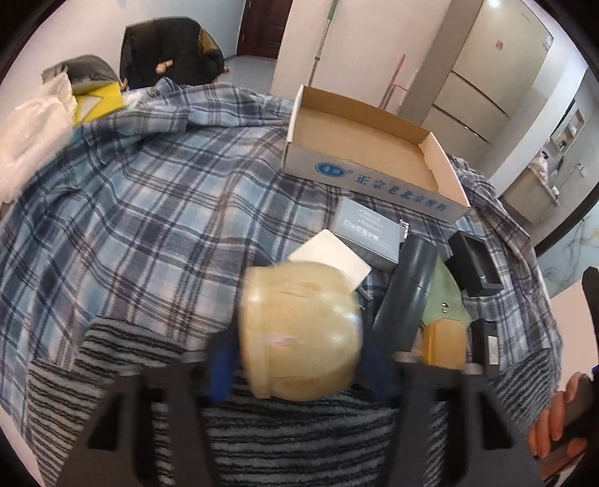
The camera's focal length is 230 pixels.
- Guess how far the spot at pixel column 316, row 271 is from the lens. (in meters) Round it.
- about 0.10m
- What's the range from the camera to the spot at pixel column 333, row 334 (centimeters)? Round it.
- about 8cm
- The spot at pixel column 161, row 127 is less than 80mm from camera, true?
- no
